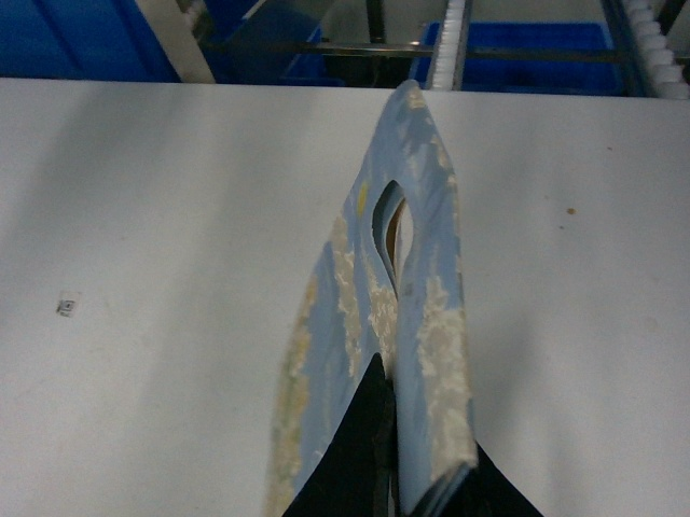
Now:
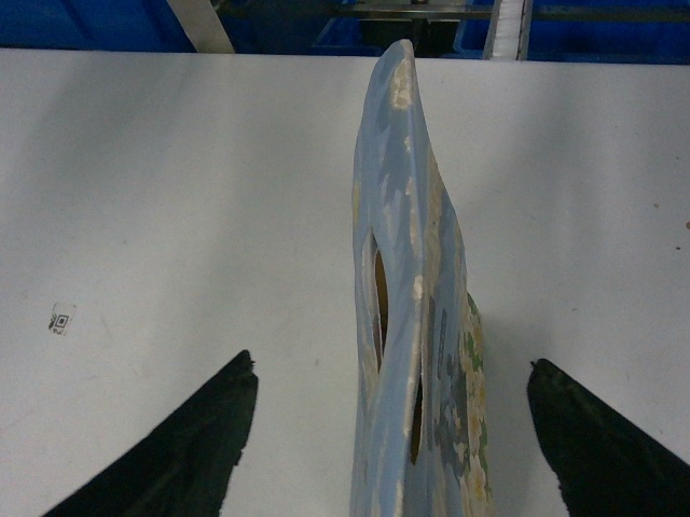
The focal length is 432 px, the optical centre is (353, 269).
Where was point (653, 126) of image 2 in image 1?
[548, 141]
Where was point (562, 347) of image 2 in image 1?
[480, 306]
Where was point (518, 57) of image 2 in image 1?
[453, 88]
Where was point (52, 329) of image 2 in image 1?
[59, 312]
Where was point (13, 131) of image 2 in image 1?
[15, 149]
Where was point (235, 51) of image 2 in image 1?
[216, 81]
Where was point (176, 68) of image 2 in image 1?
[164, 95]
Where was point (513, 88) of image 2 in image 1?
[444, 113]
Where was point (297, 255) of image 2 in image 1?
[272, 245]
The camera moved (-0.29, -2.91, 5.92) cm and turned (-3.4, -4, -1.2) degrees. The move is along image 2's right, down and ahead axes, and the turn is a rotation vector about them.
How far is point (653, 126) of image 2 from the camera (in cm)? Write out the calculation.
Match in image 1: (548, 141)
Lens distortion: small
With the camera's turn undone = (548, 141) rotated by (3.4, 4, 1.2) degrees = (593, 112)
Disparity in x = 593 - 653 = -60 px
Pixels from centre = 593 - 353 = 240 px
Depth = (focal length * move right - pixels from centre * move ahead) / disparity = (432 * (-0.29) - 240 * 5.92) / (-60) = (-125.28 - 1420.8) / (-60) = -1546.08 / (-60) = 25.8 cm
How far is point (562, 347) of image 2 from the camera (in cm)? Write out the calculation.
Match in image 1: (480, 306)
Lens distortion: small
With the camera's turn undone = (480, 306) rotated by (3.4, 4, 1.2) degrees = (512, 284)
Disparity in y = 284 - 347 = -63 px
Pixels from centre = 284 - 269 = 15 px
Depth = (focal length * move down - pixels from centre * move ahead) / disparity = (432 * (-2.91) - 15 * 5.92) / (-63) = (-1257.12 - 88.8) / (-63) = -1345.92 / (-63) = 21.4 cm
